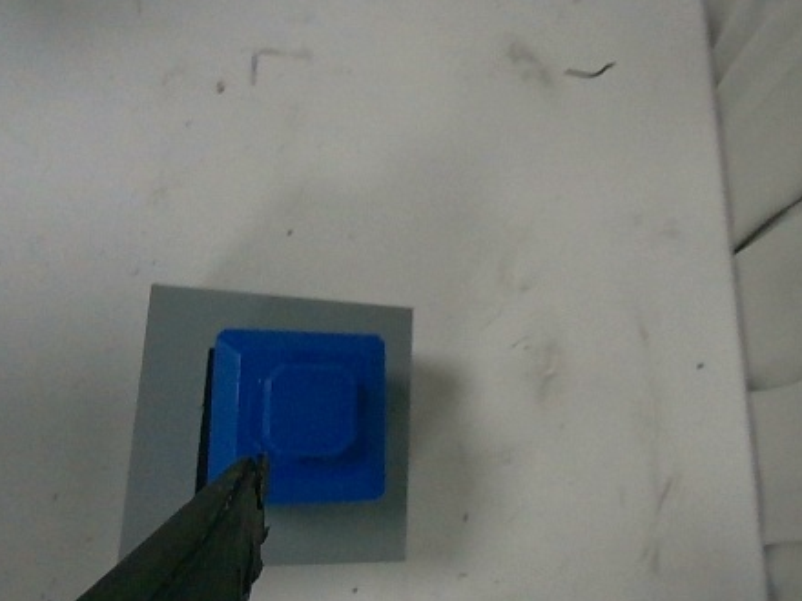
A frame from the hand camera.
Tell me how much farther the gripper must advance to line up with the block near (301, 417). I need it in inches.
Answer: 2.4 in
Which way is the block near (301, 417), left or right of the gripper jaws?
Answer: Left
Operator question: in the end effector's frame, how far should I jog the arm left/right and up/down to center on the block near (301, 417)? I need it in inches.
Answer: 2.0 in left, 1.7 in down
